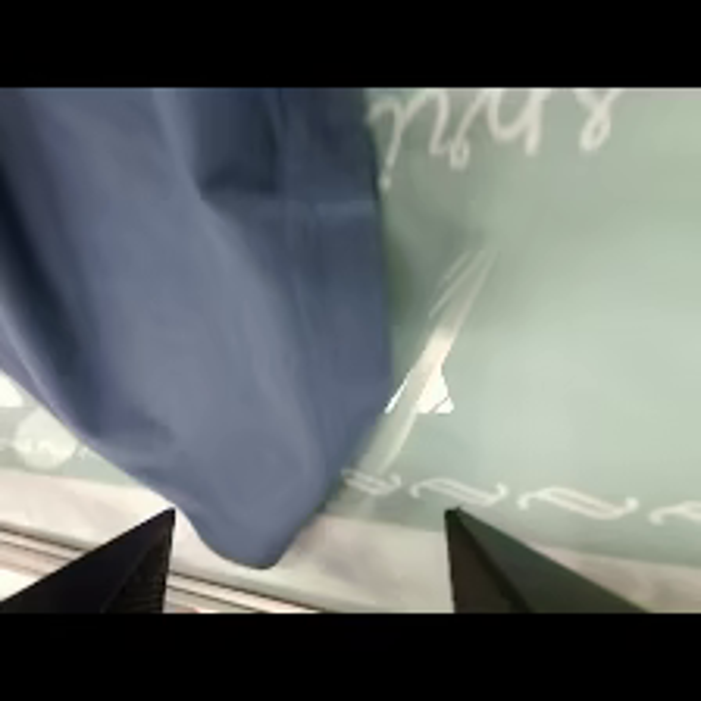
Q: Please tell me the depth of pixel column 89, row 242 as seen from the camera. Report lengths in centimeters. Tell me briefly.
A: Estimated at 25.3 cm.
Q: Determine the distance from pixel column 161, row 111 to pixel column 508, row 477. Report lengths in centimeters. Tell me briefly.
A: Roughly 14.6 cm in a straight line.
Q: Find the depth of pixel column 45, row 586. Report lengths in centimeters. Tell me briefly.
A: Looks like 14.2 cm.
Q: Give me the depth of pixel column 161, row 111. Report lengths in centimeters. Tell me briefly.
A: Approximately 19.9 cm.
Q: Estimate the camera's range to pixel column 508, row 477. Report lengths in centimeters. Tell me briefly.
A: 21.8 cm.
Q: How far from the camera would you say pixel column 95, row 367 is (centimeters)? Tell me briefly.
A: It's about 29.5 cm away.
